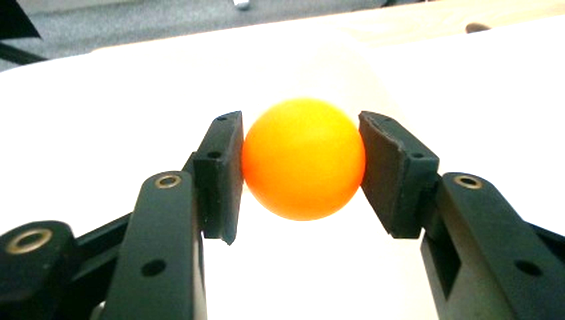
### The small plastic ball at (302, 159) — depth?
Approx. 0.091 m

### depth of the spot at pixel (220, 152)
Approx. 0.083 m

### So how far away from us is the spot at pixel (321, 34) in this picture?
Approx. 0.147 m

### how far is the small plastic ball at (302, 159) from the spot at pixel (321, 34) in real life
Approx. 0.086 m

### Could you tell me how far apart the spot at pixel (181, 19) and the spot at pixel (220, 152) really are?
Approx. 1.513 m

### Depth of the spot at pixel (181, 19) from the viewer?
Approx. 1.362 m

